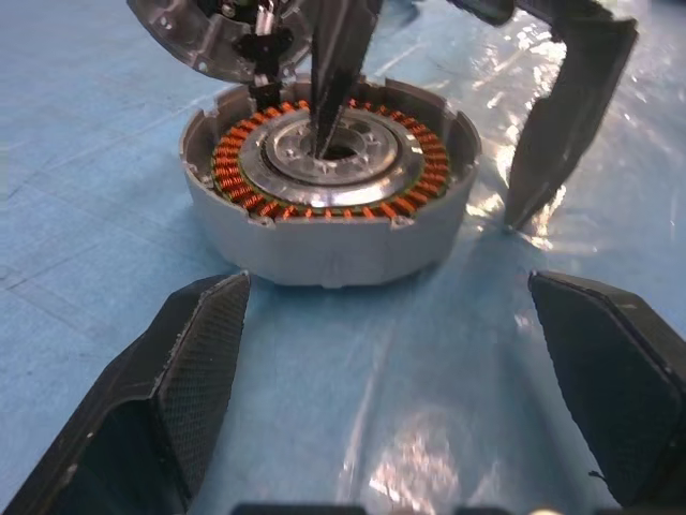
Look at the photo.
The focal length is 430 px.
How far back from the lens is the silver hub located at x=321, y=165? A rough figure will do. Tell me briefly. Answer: Roughly 12 cm from the viewpoint.
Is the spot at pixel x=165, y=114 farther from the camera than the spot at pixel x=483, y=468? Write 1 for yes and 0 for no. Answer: 1
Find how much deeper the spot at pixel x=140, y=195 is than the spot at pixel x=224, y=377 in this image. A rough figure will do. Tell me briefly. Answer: 8 cm behind.
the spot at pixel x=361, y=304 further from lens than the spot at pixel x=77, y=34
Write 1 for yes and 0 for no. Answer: 0
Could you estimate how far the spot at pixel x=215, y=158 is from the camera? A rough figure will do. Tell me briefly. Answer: Depth: 13 cm.
